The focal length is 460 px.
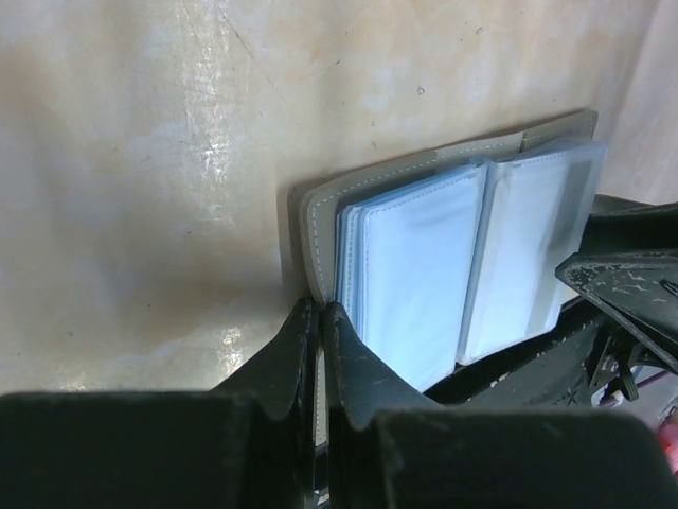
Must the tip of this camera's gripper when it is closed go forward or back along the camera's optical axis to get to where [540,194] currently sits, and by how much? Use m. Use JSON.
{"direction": "forward", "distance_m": 0.033}

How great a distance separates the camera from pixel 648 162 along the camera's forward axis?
275 millimetres

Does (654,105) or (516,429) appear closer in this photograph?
(516,429)

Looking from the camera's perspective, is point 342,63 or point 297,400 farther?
point 342,63

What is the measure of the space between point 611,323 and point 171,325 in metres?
0.341

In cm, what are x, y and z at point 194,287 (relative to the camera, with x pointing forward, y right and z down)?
(12.3, -3.9, 0.9)

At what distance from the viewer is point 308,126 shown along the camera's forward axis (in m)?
0.123

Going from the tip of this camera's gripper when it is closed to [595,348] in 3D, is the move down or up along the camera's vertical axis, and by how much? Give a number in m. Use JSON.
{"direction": "down", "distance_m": 0.052}

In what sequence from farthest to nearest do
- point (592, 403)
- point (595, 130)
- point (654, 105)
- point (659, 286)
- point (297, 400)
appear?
point (592, 403)
point (654, 105)
point (595, 130)
point (659, 286)
point (297, 400)

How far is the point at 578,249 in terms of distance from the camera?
0.217 m

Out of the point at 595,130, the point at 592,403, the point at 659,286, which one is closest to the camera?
the point at 659,286

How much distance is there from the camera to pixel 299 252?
140 mm

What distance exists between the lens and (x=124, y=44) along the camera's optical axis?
0.089 meters

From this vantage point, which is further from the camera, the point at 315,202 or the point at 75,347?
the point at 315,202

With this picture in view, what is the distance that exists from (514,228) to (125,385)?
147mm

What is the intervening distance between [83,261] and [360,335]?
0.089 m

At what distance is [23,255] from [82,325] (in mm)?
23

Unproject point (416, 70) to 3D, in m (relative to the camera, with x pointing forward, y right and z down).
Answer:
(0.138, 0.023, -0.055)

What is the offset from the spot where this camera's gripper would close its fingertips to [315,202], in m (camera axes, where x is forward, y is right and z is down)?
(-0.019, 0.000, -0.034)

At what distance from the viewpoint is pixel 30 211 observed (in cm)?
9.1

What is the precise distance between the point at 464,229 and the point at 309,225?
6.3cm

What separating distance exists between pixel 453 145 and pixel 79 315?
5.03 inches

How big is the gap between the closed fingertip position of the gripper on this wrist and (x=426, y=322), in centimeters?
4.9

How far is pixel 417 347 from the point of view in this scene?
0.180 m

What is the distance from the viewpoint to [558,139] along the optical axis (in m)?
0.197

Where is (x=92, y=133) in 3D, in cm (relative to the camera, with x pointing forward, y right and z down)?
(9.2, -5.1, -2.5)

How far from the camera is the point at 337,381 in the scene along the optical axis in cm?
8.4
